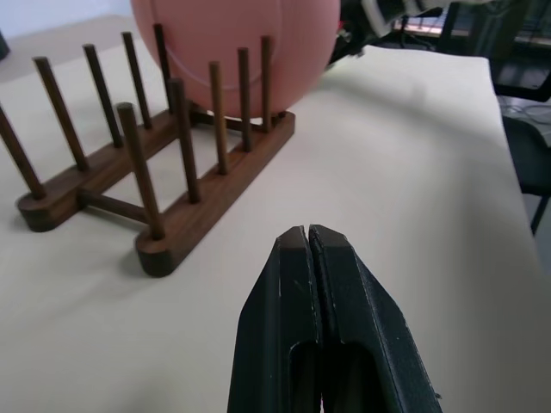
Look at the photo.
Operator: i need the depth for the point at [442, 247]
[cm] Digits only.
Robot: 21.7
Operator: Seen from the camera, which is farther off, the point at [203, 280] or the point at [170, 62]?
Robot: point at [170, 62]
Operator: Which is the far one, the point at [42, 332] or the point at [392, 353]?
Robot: point at [42, 332]
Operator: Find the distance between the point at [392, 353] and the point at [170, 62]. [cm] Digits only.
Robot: 31.4
